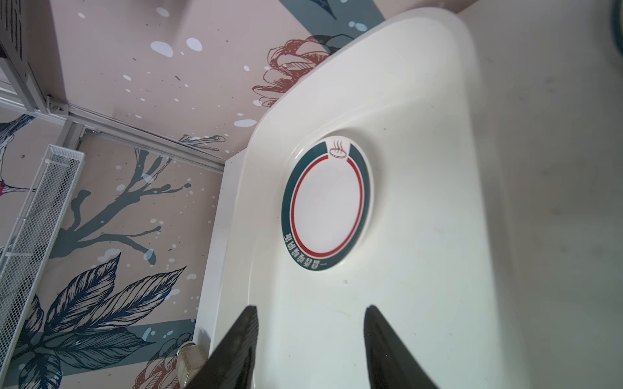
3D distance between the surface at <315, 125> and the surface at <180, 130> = 0.455 m
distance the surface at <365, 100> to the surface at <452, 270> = 0.196 m
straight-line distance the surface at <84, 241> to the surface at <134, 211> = 0.115 m
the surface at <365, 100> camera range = 0.271 m
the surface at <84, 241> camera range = 0.531 m
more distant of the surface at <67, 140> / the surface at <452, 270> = The surface at <67, 140>
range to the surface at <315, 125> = 0.336 m
